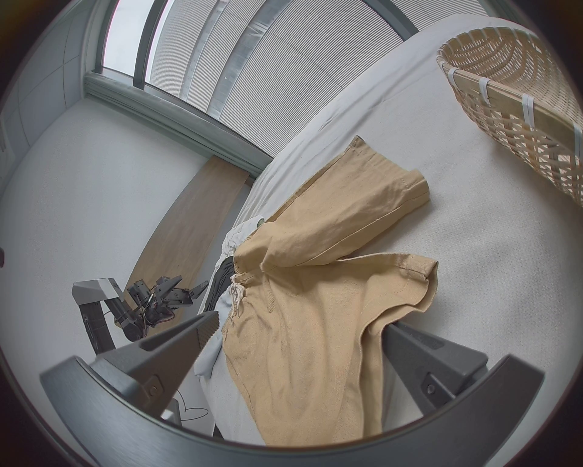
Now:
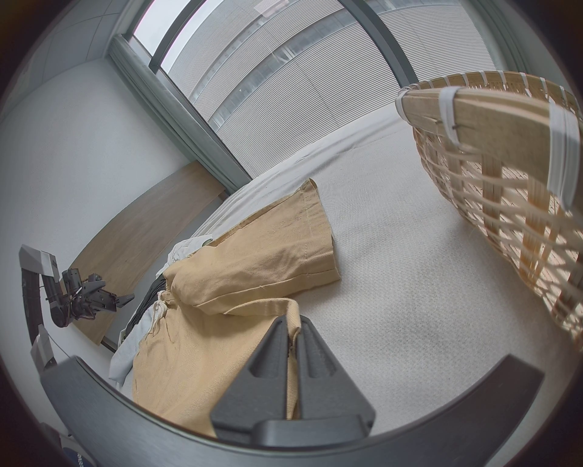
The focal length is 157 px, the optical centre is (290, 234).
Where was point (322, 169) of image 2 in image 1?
[360, 126]
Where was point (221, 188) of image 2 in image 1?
[245, 174]
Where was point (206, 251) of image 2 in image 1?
[267, 227]
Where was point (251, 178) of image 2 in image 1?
[272, 156]
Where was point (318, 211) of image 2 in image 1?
[381, 159]
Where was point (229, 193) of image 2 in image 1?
[254, 176]
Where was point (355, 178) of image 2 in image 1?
[401, 126]
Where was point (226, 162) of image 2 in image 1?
[244, 148]
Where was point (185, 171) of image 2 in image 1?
[206, 168]
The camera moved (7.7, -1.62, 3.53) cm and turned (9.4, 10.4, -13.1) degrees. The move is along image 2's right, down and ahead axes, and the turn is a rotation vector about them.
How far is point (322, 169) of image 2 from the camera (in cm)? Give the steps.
Same point in image 1: (360, 126)
Lens distortion: too large to triangulate
Depth ≈ 32.5 cm
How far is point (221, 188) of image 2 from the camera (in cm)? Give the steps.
Same point in image 1: (245, 174)
Lens distortion: small
Without the rotation = (245, 174) rotated by (-9.4, -10.4, 13.1) degrees = (228, 187)
Shift in x = 228 - 221 = 7 px, too small to triangulate
Depth ≈ 133.3 cm
